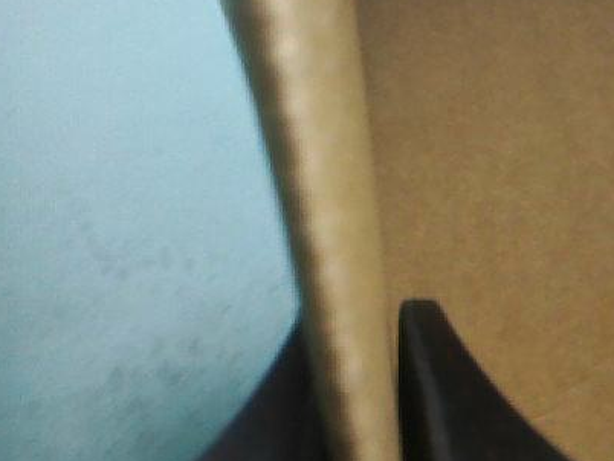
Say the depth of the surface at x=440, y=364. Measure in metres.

0.096 metres

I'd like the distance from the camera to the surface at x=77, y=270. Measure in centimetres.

33.6 centimetres

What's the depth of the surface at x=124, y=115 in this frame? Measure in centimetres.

37.4 centimetres

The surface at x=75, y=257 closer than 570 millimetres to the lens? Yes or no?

yes

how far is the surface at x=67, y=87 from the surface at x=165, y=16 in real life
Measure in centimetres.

6.8 centimetres

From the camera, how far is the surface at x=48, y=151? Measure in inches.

14.1 inches

